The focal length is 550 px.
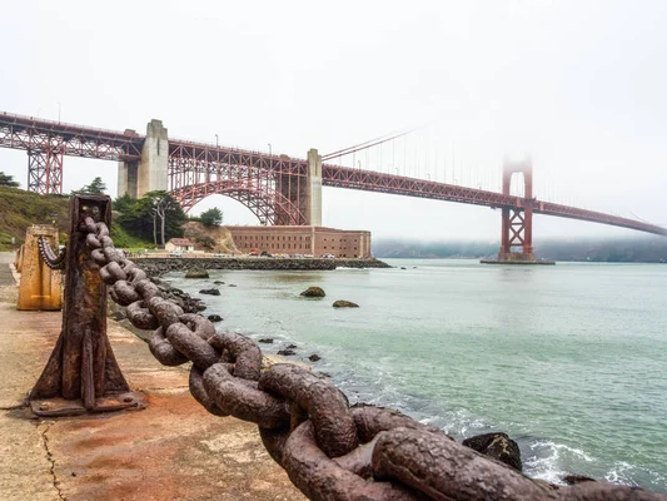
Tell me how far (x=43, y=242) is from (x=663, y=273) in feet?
281

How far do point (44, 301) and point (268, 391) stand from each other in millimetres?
6921

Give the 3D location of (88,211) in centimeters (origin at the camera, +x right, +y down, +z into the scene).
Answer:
(-130, -21, 294)

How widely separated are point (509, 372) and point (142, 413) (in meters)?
8.48

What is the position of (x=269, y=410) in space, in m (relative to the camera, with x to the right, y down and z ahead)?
(-0.12, 0.31, 1.08)

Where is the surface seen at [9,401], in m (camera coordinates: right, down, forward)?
(-1.76, 0.82, 3.01)

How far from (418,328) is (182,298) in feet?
23.8

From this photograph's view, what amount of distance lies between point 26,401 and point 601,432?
20.4ft

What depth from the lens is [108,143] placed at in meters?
53.4

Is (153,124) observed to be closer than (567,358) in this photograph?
No

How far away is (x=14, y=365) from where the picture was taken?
390 cm

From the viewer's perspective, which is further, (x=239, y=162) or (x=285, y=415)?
(x=239, y=162)

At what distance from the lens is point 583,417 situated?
7.22 meters

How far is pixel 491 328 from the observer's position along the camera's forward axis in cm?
1640

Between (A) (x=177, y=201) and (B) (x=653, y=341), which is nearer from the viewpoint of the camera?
(B) (x=653, y=341)

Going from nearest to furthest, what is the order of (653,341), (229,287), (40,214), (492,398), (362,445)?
(362,445)
(492,398)
(653,341)
(229,287)
(40,214)

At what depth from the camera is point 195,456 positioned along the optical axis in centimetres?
234

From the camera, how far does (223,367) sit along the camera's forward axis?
51.8 inches

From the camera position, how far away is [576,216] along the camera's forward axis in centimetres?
7484

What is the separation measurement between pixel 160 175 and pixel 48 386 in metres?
54.3

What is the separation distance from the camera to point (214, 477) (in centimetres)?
214

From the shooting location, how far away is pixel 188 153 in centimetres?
5924

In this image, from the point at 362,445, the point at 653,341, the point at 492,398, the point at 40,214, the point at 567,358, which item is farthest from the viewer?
the point at 40,214
